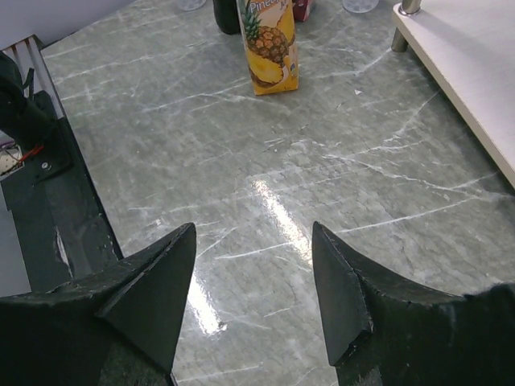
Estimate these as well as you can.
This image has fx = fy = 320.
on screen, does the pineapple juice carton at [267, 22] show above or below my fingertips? Above
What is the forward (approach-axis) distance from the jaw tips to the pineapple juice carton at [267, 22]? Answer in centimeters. About 33.1 centimeters
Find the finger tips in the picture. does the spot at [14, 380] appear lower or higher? Lower
